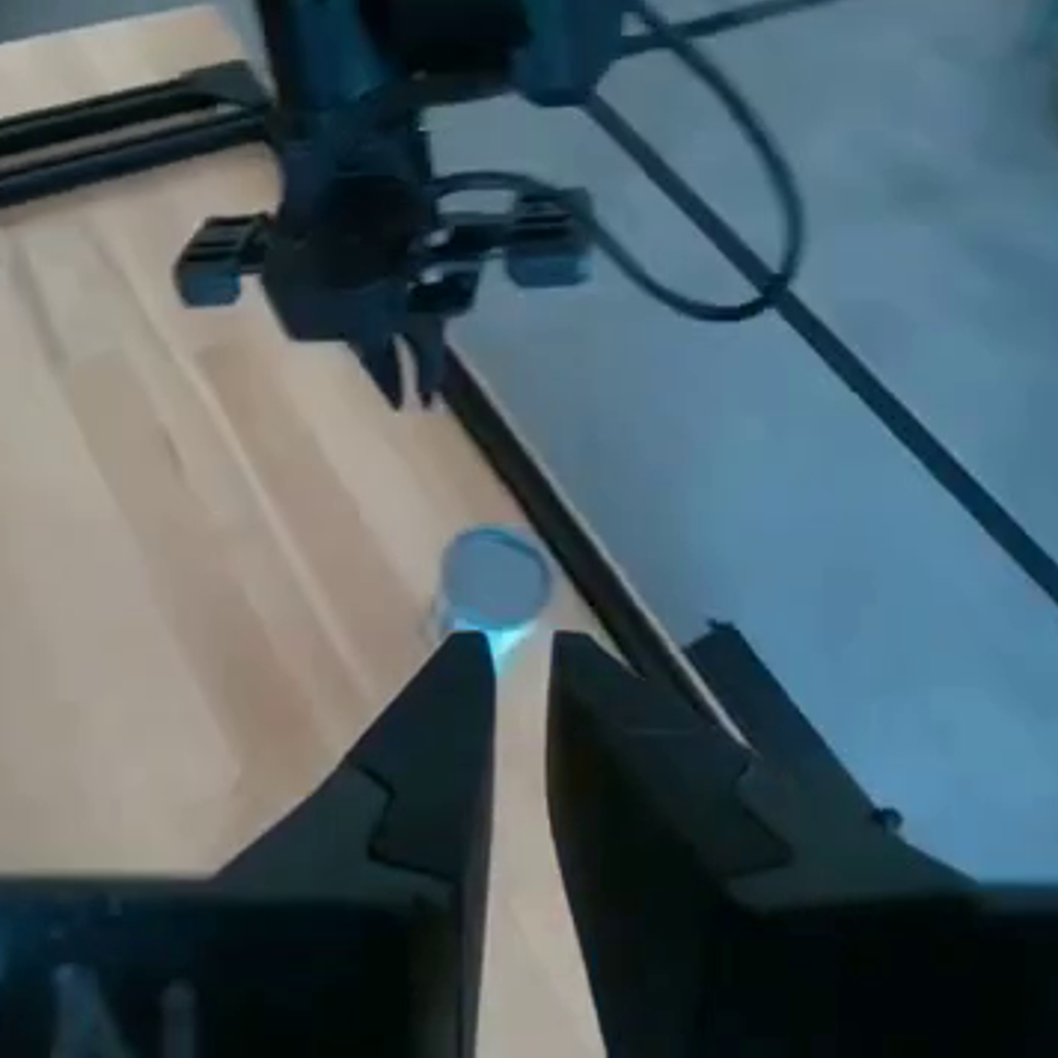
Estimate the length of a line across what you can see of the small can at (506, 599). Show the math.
True span ~ 6.1 cm
Edges: (444, 565), (541, 618)
Apparent span = sqrt((541 - 444)**2 + (618 - 565)**2) = 111 px
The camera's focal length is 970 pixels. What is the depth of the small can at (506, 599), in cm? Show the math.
Distance = focal length * true span / apparent span = 970 * 6.1 / 111 = 53.3 cm
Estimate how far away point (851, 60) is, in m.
2.56
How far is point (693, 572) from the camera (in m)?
1.68
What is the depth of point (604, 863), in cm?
8.1
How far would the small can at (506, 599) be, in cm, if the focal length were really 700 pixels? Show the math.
Distance = focal length * true span / apparent span = 700 * 6.1 / 111 = 38.5 cm
